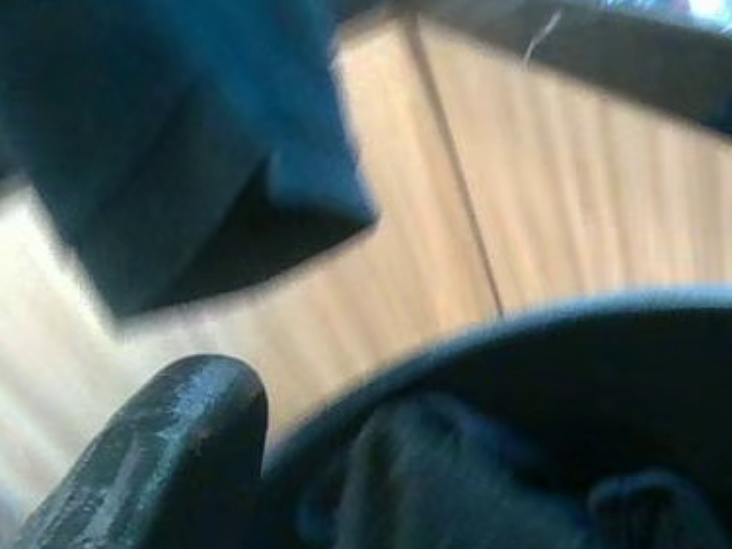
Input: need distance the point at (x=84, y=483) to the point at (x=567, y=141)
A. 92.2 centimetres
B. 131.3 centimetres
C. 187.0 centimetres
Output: A
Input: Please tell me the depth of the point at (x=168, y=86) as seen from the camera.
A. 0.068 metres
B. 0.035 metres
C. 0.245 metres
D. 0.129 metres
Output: C
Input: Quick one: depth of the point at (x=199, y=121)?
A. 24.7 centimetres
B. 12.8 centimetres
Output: A
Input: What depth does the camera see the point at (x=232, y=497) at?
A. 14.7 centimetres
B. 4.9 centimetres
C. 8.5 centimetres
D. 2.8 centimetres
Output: C
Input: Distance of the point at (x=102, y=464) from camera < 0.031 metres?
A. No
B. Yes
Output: A
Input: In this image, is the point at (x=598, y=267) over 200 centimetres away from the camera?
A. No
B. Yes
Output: A
